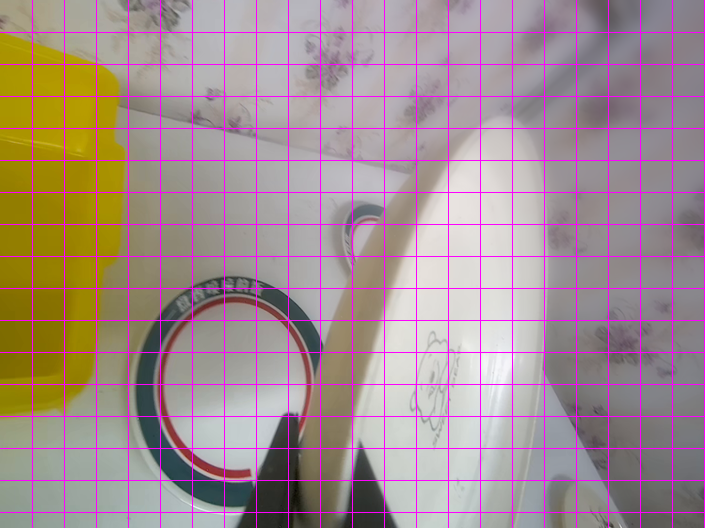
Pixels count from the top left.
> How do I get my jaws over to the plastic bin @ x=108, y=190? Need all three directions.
136 mm to the left, 13 mm up, 157 mm forward
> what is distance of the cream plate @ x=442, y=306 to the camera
approx. 146 mm
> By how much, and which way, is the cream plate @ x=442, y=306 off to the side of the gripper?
55 mm to the right
